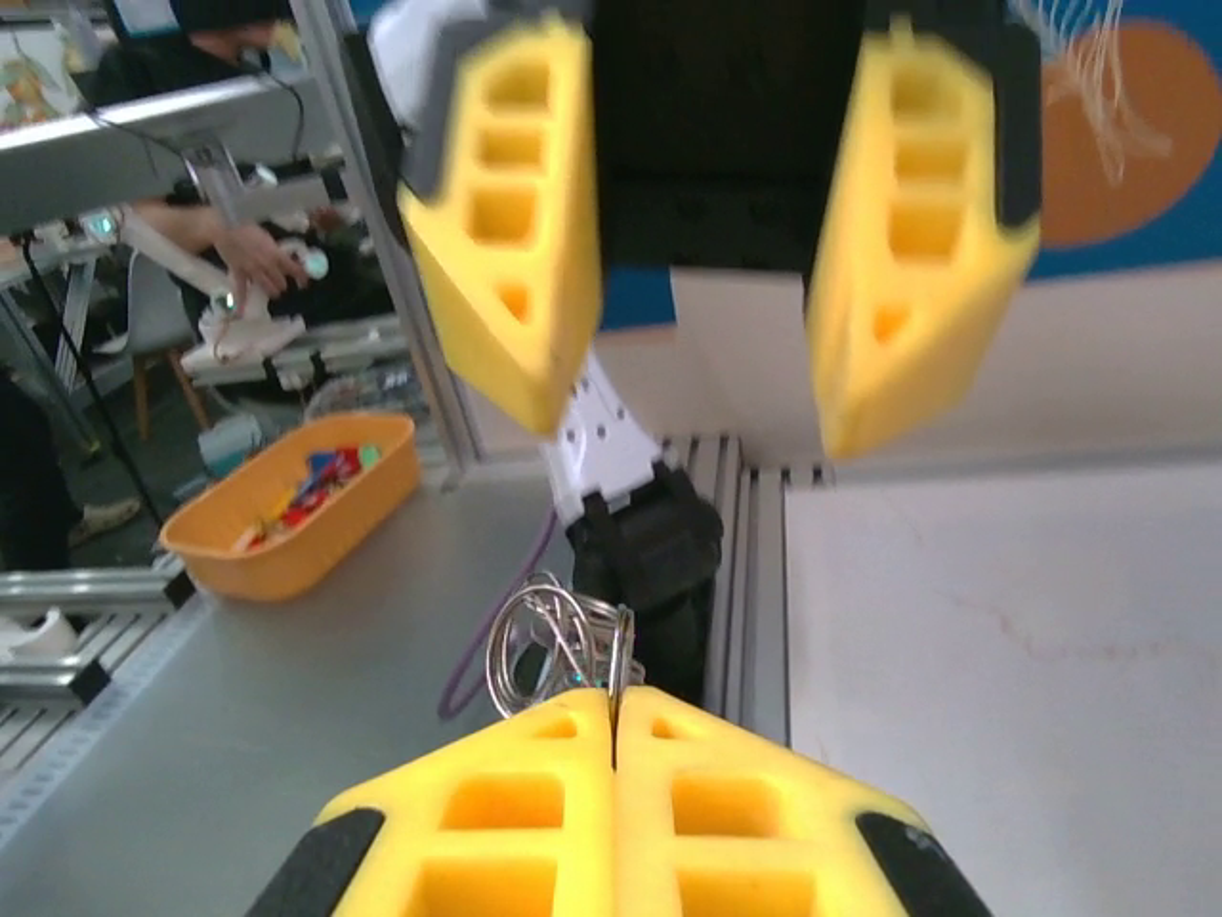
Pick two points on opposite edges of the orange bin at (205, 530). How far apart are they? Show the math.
Actual size ≈ 24.7 cm
Opposite edges: (199, 582), (413, 428)
Size in pixels = √((413 − 199)² + (582 − 428)²) = 264 px
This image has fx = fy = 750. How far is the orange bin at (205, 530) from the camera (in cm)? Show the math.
Depth = focal length × actual size / size in pixels = 750 × 24.7 / 264 = 70.2 cm
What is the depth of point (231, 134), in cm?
77.6
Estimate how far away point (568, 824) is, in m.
0.063
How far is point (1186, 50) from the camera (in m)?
0.537
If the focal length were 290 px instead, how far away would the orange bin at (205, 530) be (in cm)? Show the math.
Depth = focal length × actual size / size in pixels = 290 × 24.7 / 264 = 27.1 cm
